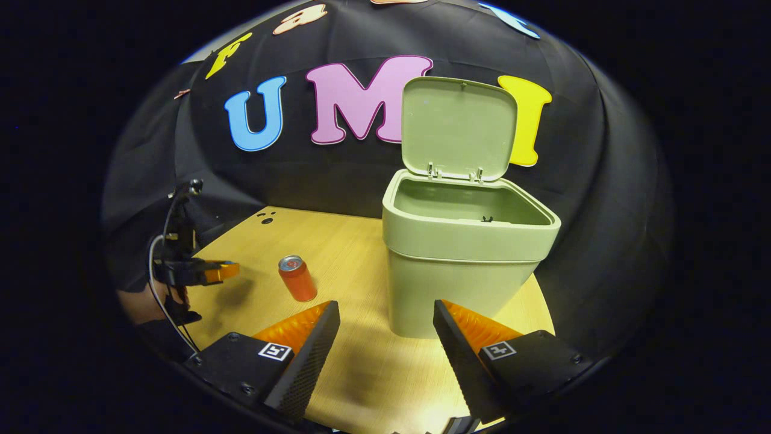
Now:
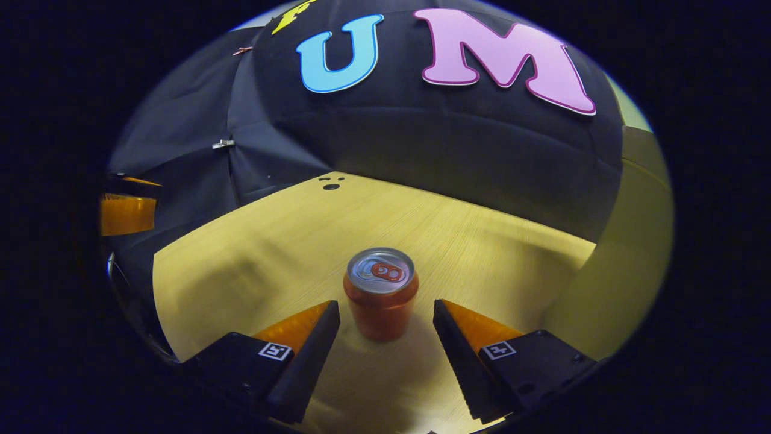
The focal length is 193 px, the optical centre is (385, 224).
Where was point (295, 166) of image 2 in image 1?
[236, 206]
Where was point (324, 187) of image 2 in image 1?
[262, 221]
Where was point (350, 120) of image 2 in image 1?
[270, 170]
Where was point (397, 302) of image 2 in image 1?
[299, 275]
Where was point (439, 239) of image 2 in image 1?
[336, 246]
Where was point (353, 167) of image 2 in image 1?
[281, 201]
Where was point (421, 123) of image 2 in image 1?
[315, 171]
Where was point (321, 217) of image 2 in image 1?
[265, 245]
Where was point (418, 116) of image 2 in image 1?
[312, 166]
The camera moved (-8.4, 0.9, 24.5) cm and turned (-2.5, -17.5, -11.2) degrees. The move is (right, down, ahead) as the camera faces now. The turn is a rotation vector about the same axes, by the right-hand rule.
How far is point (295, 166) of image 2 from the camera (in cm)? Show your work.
Same point in image 1: (236, 206)
Lens distortion: too large to triangulate
Estimated depth: about 71.1 cm
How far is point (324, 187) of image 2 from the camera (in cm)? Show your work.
Same point in image 1: (262, 221)
Lens distortion: too large to triangulate
Estimated depth: about 59.1 cm
